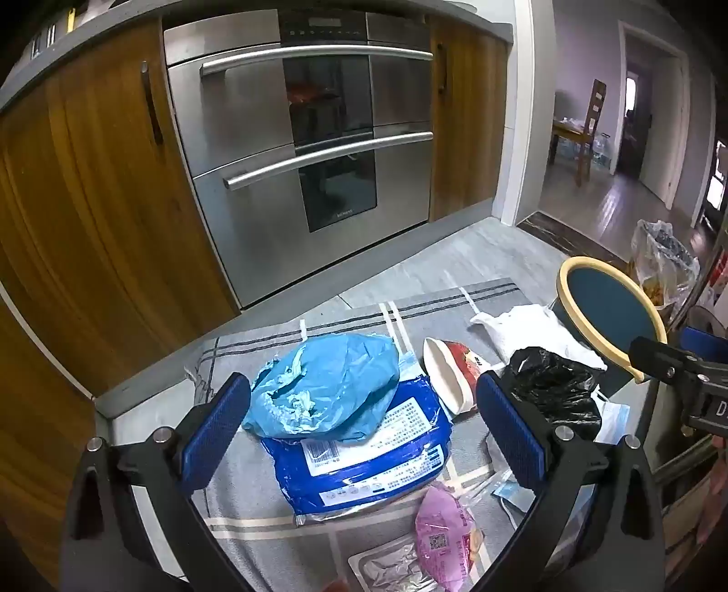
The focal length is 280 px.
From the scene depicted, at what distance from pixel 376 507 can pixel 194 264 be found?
0.496 metres

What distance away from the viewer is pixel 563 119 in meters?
2.066

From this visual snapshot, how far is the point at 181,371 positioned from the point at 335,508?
21.94 inches

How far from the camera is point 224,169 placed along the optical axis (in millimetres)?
410

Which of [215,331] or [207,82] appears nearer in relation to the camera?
[207,82]

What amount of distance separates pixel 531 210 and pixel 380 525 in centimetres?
131.6

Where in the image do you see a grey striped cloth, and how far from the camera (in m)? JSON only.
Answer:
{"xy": [455, 300], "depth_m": 0.406}

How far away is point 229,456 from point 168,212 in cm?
39.5

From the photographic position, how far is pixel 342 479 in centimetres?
20.4

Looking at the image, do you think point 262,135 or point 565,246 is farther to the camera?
point 565,246

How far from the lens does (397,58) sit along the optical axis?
0.450m

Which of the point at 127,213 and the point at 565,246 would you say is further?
the point at 565,246

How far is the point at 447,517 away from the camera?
0.173m

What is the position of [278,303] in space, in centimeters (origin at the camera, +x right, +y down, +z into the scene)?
(-19.7, 1.1, 65.9)

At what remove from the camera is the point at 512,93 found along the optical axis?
0.692m

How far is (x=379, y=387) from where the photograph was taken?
8.13 inches

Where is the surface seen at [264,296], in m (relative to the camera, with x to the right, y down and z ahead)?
(-0.222, -0.004, 0.625)

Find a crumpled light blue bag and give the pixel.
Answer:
(328, 387)

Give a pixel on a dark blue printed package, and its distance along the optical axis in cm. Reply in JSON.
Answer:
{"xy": [364, 460], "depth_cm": 21.6}

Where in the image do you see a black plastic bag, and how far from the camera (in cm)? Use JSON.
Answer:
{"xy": [554, 387], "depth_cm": 21.6}

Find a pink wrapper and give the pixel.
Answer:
[443,537]

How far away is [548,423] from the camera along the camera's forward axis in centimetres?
6.6
